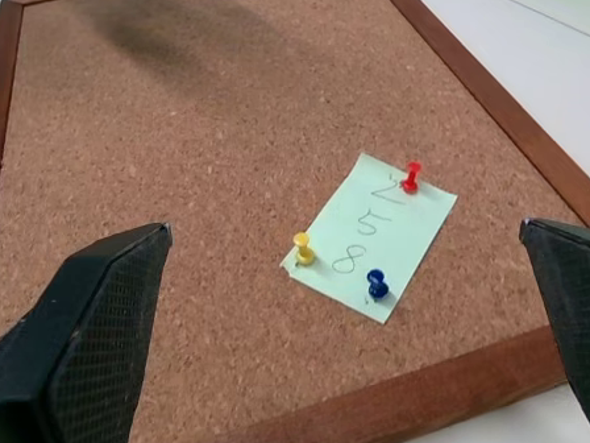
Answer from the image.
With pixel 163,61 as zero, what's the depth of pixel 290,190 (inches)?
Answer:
Something like -3.0 in.
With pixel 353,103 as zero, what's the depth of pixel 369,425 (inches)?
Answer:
Something like -4.2 in.
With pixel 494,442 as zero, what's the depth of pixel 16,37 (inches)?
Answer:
Something like 7.0 in.
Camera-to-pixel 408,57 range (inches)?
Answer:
Maybe 12.1 in.
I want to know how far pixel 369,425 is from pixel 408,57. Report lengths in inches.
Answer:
About 8.5 in.
